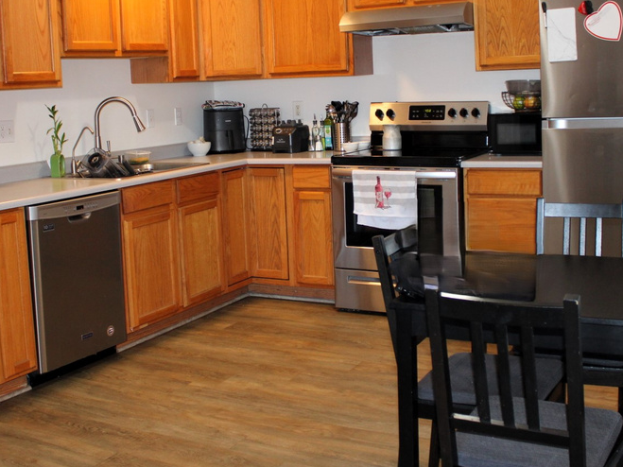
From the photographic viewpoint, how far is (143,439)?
10.5ft

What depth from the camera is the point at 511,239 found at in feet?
14.0

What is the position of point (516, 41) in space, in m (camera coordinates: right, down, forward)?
(1.14, -1.07, 4.40)

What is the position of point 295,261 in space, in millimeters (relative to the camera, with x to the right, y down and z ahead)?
(-96, 168, 4969)

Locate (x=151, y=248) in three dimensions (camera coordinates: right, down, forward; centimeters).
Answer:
(-84, 7, 431)

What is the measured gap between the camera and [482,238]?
4.35 metres

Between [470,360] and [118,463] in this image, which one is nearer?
[470,360]

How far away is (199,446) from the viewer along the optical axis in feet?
10.2

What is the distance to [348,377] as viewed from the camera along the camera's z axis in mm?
3713

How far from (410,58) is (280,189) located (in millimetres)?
1183

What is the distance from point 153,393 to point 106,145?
5.78 feet

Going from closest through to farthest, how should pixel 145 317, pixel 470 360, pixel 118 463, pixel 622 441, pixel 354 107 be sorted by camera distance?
pixel 622 441
pixel 470 360
pixel 118 463
pixel 145 317
pixel 354 107

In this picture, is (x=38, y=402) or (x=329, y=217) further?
(x=329, y=217)

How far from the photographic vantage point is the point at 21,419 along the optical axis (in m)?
3.46

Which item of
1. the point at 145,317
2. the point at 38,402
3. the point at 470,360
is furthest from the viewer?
the point at 145,317

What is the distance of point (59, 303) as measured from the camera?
12.4 feet

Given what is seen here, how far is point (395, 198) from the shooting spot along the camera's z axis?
4.47 m

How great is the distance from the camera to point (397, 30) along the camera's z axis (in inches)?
187

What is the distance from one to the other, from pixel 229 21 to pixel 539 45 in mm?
1947

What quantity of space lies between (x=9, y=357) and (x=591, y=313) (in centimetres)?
262

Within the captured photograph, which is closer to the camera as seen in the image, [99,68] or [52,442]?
[52,442]

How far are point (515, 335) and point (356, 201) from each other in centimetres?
202

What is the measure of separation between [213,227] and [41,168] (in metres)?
1.00
